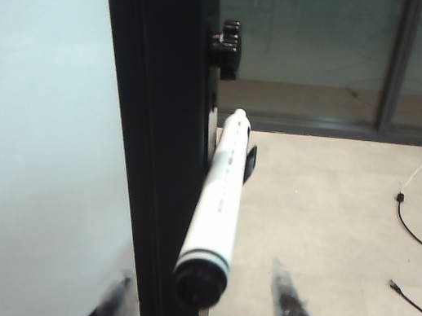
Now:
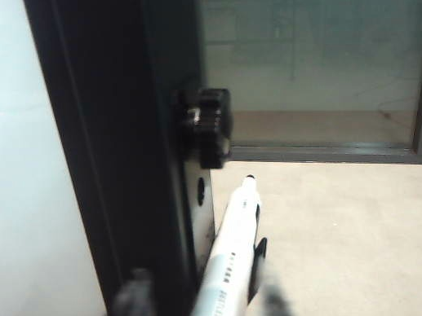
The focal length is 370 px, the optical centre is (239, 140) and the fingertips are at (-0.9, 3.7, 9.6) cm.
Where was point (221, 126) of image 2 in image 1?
[237, 48]
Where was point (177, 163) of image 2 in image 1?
[204, 73]
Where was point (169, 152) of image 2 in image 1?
[201, 62]
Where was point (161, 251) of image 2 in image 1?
[186, 138]
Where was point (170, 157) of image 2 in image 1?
[201, 66]
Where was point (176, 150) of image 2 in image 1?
[205, 63]
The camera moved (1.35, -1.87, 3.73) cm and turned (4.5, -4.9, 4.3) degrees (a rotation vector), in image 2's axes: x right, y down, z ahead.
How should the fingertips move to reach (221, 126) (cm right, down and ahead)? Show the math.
In image 1: (237, 48)
Lens distortion: small
With the camera's turn undone = (237, 48) rotated by (-4.5, 4.9, -4.3) degrees = (263, 77)
Shift in y = 77 - 126 = -49 px
Pixels from centre = 77 - 140 = -63 px
Depth = (focal length · move down - pixels from centre · move ahead) / shift = (370 · (-1.87) - (-63) · 3.73) / (-49) = (-691.9 - (-234.99)) / (-49) = -456.91 / (-49) = 9.3 cm
Right of the camera = (x - centre x) · depth / focal length = (221 - 239) · 9.3 / 370 = -0.5 cm
Down from the camera = (y - centre y) · depth / focal length = (126 - 140) · 9.3 / 370 = -0.4 cm
Offset = (right, down, depth) - fingertips = (-0.5, -0.4, 9.3) - (-0.9, 3.7, 9.6) = (0.4, -4.1, -0.3) cm
Between the fingers? no
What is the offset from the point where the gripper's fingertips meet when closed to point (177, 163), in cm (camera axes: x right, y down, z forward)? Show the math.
In image 1: (204, 73)
Lens distortion: small
With the camera's turn undone = (204, 73) rotated by (-4.5, 4.9, -4.3) degrees = (232, 104)
Shift in y = 104 - 163 = -59 px
Pixels from centre = 104 - 140 = -36 px
Depth = (focal length · move down - pixels from centre · move ahead) / shift = (370 · (-1.87) - (-36) · 3.73) / (-59) = (-691.9 - (-134.28)) / (-59) = -557.62 / (-59) = 9.5 cm
Right of the camera = (x - centre x) · depth / focal length = (177 - 239) · 9.5 / 370 = -1.6 cm
Down from the camera = (y - centre y) · depth / focal length = (163 - 140) · 9.5 / 370 = 0.6 cm
Offset = (right, down, depth) - fingertips = (-1.6, 0.6, 9.5) - (-0.9, 3.7, 9.6) = (-0.7, -3.1, -0.1) cm
Between the fingers? no
